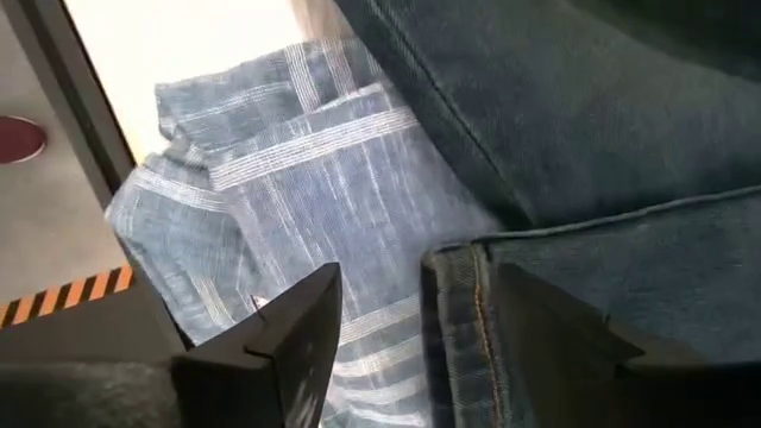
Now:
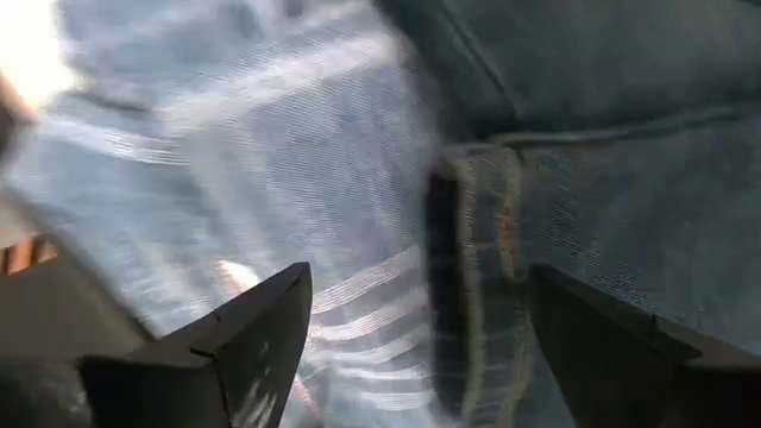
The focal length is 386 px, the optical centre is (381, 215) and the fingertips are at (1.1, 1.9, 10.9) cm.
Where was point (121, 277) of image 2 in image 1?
[176, 304]
